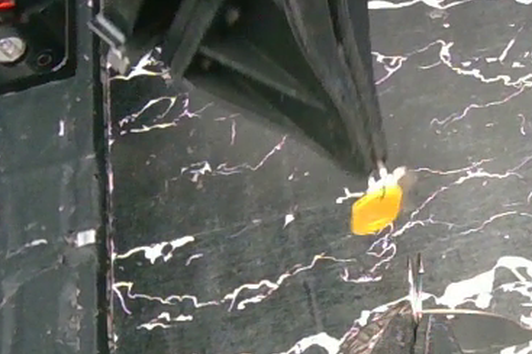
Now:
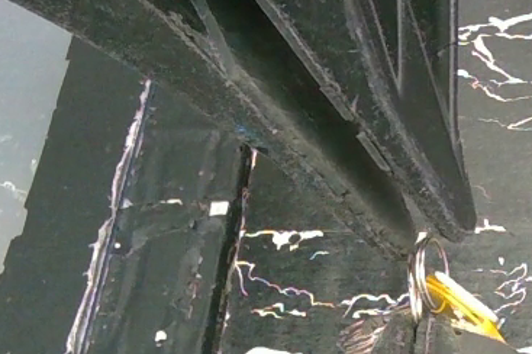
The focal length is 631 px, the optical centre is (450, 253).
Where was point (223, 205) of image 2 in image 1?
[90, 233]
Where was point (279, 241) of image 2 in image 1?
[152, 255]
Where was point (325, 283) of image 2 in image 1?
[205, 284]
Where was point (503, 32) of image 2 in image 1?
hidden
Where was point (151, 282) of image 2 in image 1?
[31, 324]
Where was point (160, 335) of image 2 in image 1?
out of view
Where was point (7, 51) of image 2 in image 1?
out of view
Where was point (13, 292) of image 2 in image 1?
out of view
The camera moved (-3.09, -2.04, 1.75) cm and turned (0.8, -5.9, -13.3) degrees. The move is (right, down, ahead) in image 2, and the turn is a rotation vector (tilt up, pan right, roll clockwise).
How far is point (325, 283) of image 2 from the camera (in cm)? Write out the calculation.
In image 1: (205, 284)
Lens distortion: small
Corrected for the turn = (205, 284) rotated by (-0.8, 5.9, 13.3) degrees = (275, 244)
Shift in x = 275 − 325 = -50 px
Pixels from centre = 275 − 450 = -175 px
Depth = (focal length × move right − pixels from centre × move ahead) / shift = (631 × (-3.09) − (-175) × 1.75) / (-50) = (-1949.79 − (-306.25)) / (-50) = -1643.54 / (-50) = 32.9 cm
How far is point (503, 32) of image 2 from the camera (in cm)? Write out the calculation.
In image 1: hidden, so can't triangulate
Depth ≈ 37.8 cm
